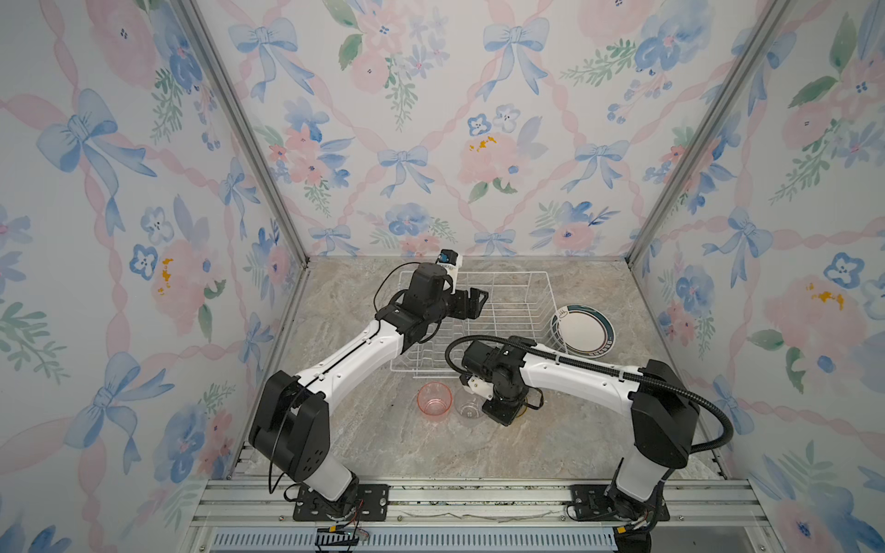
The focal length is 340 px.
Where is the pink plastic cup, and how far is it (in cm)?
(434, 398), 90.1 cm
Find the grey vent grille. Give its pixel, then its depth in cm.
(223, 539), 71.7 cm
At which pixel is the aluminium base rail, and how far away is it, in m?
(415, 503), 0.767 m
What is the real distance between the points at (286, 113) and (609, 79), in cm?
80.1
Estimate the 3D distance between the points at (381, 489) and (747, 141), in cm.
115.6
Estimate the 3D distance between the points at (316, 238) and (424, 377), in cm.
62.9
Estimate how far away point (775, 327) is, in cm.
71.6
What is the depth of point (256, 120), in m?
0.888
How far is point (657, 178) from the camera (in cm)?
102.3
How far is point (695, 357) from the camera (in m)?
0.944
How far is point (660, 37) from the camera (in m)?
0.758
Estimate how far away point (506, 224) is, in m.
1.159
